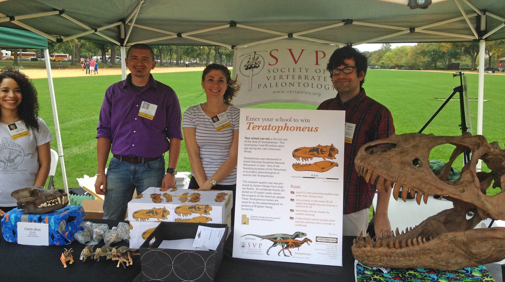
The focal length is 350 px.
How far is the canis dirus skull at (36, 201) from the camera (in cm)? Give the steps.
Edges: (11, 196), (68, 196)
True size ~ 27.0 cm
Size in pixels = 68 - 11 = 57 px
Depth = focal length * true size / size in pixels = 350 * 27.0 / 57 = 165.8 cm
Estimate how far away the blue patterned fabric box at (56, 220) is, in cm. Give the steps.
Edges: (1, 221), (84, 221)
True size ~ 39.4 cm
Size in pixels = 84 - 1 = 83 px
Depth = focal length * true size / size in pixels = 350 * 39.4 / 83 = 166.1 cm
